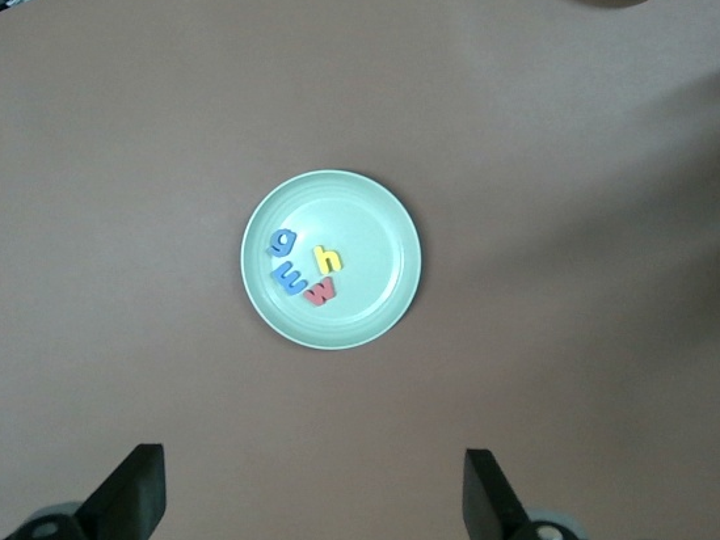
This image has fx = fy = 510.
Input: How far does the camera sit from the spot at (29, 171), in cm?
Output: Approximately 58.1 centimeters.
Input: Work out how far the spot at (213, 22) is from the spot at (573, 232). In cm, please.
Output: Approximately 46.8 centimeters.
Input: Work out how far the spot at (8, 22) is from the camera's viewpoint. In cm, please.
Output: Approximately 56.4 centimeters.
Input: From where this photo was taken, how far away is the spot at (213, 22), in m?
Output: Approximately 0.562 meters.
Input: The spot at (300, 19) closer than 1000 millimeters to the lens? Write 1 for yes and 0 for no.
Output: 1
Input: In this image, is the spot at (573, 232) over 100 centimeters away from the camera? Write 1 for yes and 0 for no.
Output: 0
